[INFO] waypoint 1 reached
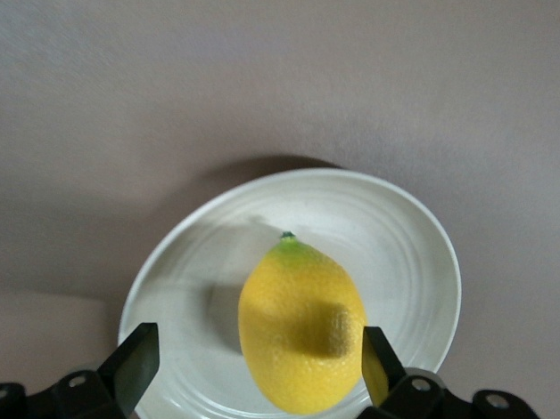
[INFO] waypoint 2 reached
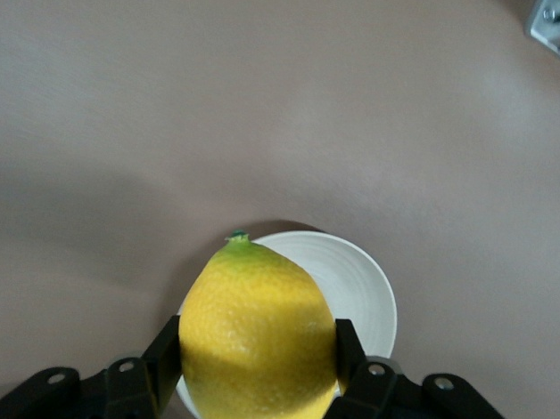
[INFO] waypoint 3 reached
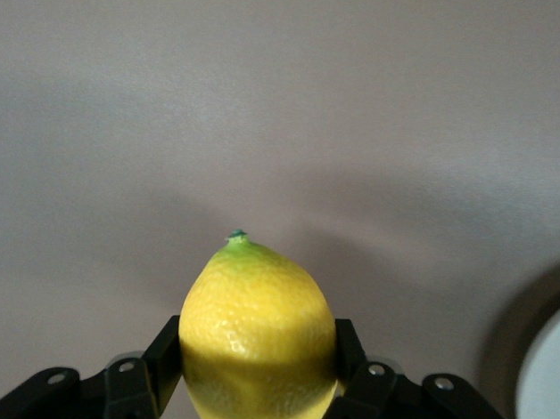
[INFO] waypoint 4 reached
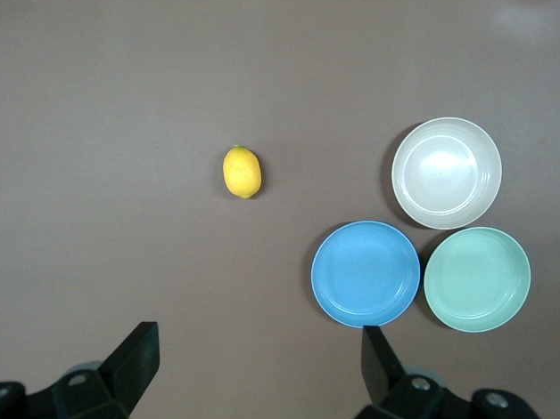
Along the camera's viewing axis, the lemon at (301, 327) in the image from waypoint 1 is 148 millimeters out.
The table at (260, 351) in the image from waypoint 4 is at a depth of 652 millimeters.
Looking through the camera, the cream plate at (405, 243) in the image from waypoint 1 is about 204 millimeters away.
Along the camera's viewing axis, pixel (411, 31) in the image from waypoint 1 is 182 millimeters out.
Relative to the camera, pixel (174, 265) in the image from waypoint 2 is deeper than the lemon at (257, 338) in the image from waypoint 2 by 157 millimeters.
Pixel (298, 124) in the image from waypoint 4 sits 620 millimeters from the camera.
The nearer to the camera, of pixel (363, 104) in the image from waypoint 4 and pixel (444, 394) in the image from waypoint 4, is pixel (444, 394) in the image from waypoint 4.
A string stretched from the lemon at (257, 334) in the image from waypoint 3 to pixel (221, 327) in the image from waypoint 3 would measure 14 millimeters.
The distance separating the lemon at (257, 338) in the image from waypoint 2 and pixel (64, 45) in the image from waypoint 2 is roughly 234 millimeters.
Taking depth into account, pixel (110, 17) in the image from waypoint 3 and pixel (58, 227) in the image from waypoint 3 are 149 millimeters apart.
